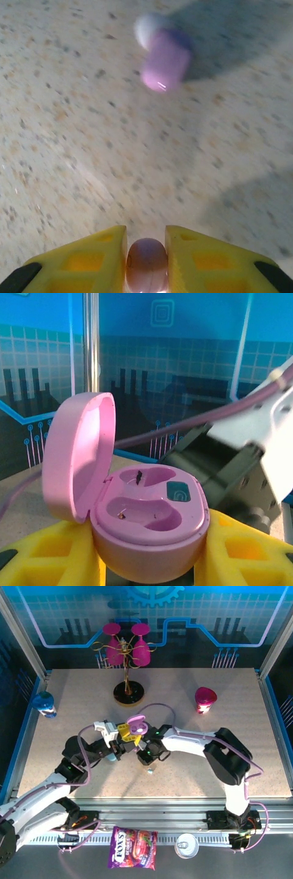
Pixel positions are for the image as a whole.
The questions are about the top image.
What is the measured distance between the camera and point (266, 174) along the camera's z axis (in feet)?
0.306

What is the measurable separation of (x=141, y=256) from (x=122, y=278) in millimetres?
11

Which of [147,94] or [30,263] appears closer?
[30,263]

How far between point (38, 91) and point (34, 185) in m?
0.042

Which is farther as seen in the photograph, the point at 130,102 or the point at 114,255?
the point at 130,102

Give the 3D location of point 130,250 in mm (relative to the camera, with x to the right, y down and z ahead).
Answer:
(-6, 39, 89)

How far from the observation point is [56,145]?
0.103 meters

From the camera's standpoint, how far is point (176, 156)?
9.7 centimetres

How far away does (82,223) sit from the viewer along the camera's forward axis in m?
0.108

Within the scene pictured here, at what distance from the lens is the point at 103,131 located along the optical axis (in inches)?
3.92

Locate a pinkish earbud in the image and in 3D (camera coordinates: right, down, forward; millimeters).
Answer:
(146, 266), at (0, 42, 83)

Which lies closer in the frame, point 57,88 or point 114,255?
point 114,255

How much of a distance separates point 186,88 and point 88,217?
7.0 cm

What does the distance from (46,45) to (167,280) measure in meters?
0.103

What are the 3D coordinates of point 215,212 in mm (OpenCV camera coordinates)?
(29, 27, 99)

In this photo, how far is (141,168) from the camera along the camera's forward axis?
10.0 cm

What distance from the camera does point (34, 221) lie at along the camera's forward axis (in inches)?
4.40

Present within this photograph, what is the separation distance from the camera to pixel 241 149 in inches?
3.66
